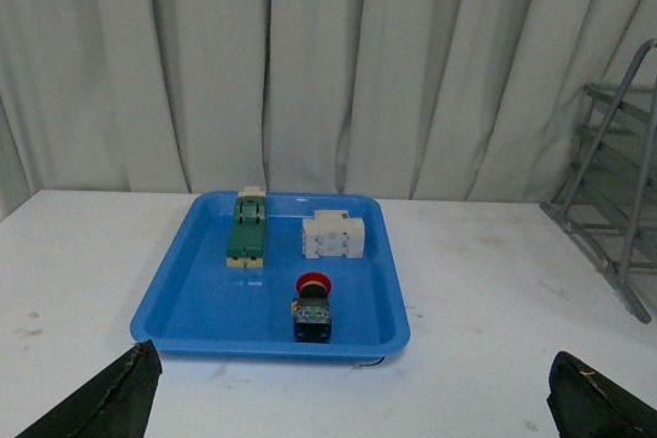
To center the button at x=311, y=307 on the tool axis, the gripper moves 0.1 cm to the right and 21.8 cm down.
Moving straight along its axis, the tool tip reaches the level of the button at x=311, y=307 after 30.1 cm.
